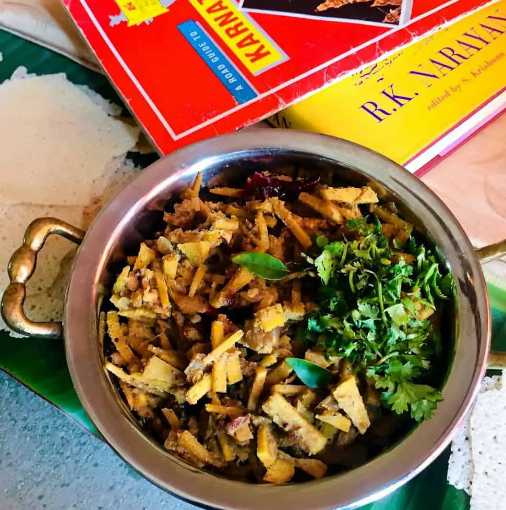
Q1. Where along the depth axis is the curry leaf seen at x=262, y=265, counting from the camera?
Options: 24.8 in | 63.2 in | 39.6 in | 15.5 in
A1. 15.5 in

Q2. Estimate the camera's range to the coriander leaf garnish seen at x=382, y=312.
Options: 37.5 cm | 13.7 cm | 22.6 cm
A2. 37.5 cm

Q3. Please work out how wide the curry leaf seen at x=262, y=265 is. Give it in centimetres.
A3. 1.1 cm

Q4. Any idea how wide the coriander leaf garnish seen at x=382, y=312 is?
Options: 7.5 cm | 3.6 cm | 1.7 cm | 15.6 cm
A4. 7.5 cm

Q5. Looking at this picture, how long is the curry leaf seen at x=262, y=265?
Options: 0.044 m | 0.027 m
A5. 0.027 m

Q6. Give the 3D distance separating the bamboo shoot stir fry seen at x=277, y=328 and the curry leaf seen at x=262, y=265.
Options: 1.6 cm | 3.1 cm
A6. 3.1 cm

